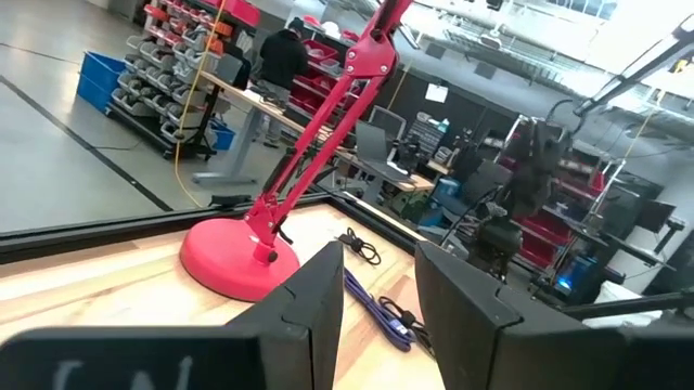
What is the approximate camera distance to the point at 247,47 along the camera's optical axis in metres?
3.02

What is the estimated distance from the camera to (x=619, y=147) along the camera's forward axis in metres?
4.25

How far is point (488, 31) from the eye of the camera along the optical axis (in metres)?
4.70

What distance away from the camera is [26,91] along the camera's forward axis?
112.13 inches

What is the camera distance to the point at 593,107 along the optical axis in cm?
436.4

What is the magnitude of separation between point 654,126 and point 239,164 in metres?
4.72

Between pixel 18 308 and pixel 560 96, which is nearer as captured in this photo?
pixel 18 308

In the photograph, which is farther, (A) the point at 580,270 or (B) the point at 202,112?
(A) the point at 580,270

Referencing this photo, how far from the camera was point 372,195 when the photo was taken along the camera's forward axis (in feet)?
7.86

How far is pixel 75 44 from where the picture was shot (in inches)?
167.93

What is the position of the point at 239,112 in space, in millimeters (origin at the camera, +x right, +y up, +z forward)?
(-1238, 968, 3916)

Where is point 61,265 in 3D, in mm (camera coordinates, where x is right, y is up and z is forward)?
(-265, -62, 319)

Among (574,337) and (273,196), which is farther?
(273,196)

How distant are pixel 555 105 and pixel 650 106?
97.7 cm

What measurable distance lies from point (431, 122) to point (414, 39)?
1289mm

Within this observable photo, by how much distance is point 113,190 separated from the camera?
2097 mm

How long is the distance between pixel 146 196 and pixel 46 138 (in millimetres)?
836

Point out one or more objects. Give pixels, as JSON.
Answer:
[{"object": "table", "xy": [378, 293]}]
